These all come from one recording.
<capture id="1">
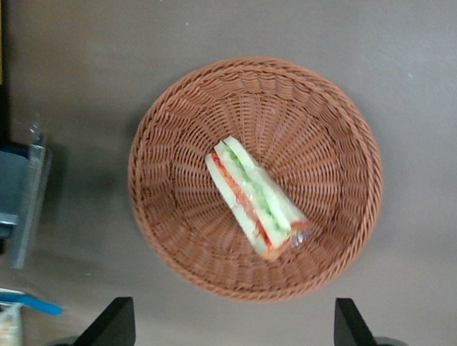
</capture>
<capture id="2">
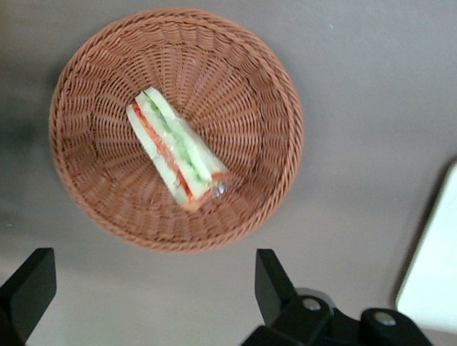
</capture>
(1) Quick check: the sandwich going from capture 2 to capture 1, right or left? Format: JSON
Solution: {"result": "right"}
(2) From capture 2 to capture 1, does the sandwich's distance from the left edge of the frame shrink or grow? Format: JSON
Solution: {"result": "grow"}
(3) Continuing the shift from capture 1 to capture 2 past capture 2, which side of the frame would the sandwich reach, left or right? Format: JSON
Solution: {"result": "left"}
